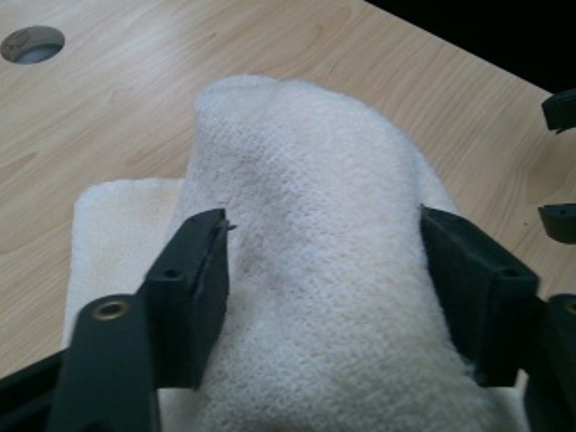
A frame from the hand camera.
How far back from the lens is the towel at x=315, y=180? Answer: 96mm
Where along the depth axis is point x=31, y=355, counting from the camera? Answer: 195mm
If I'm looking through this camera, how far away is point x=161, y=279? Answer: 71mm
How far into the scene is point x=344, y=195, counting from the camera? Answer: 94mm
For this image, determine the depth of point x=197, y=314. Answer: 75mm
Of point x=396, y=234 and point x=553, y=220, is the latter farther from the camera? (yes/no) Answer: yes
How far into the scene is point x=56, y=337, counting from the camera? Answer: 200mm
